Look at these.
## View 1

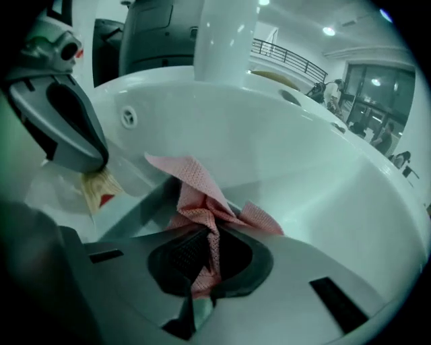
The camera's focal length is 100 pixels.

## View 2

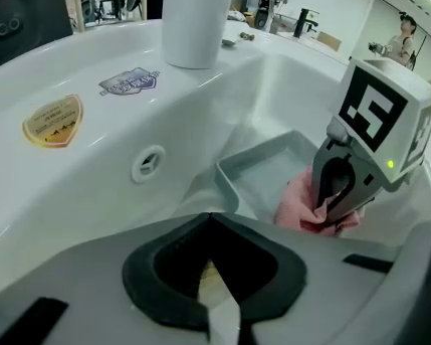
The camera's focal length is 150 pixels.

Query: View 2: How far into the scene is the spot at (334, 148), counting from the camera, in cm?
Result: About 15.6 cm.
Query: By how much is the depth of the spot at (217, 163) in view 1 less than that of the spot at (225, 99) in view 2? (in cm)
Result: 4.0 cm.
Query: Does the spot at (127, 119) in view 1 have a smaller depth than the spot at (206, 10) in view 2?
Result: No.
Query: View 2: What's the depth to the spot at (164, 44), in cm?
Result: About 9.2 cm.
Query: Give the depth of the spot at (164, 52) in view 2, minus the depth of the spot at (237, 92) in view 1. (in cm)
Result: 3.1 cm.
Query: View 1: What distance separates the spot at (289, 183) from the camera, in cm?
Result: About 10.1 cm.
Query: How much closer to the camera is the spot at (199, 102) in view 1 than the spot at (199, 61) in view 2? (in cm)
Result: 2.8 cm.
